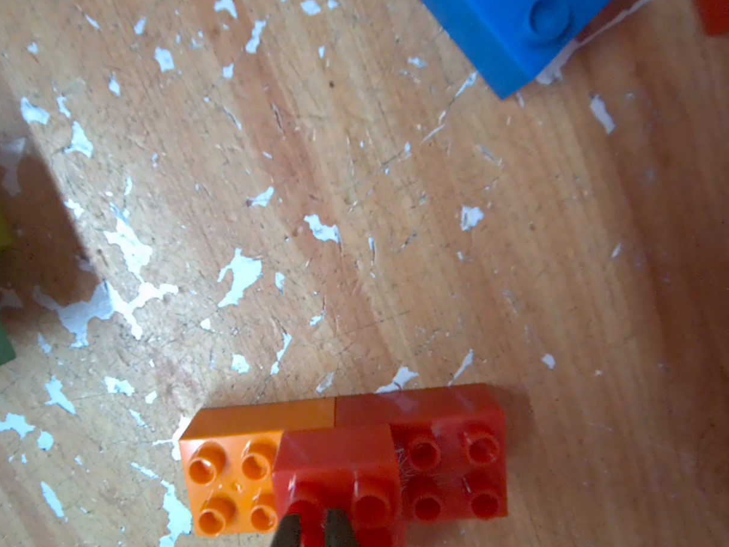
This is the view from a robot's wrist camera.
If the small red lego brick located at column 448, row 423 were moved slightly rightward in the frame, would it get farther from the orange brick located at column 229, row 443 in the image?
(A) yes (B) no

A

Pushed sideways the long way to the frame's border, which border does the orange brick located at column 229, row 443 hit, left or right?
(A) right (B) left

A

